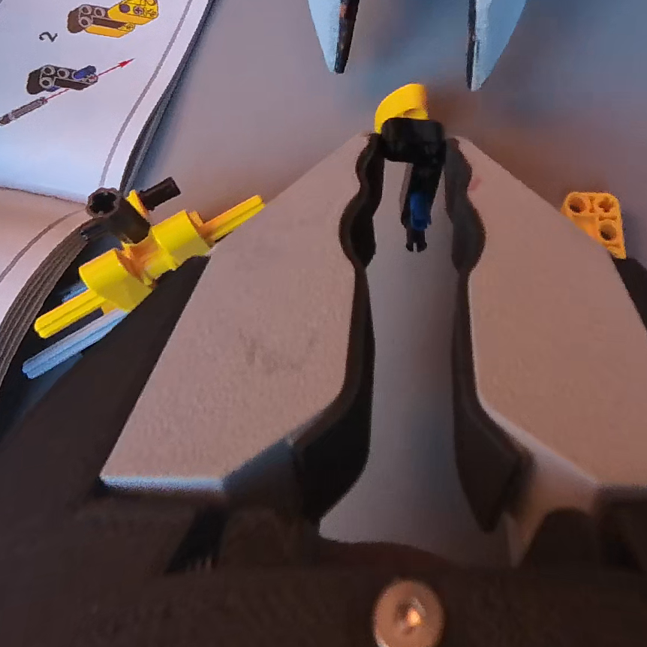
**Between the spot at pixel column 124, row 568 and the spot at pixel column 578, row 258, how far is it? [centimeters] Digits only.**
7.0

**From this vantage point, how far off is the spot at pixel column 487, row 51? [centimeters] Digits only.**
15.3

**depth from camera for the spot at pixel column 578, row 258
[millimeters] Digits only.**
89

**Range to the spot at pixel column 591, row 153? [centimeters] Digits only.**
16.8

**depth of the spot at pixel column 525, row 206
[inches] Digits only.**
3.9

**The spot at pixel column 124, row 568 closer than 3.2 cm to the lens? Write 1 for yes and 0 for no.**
0

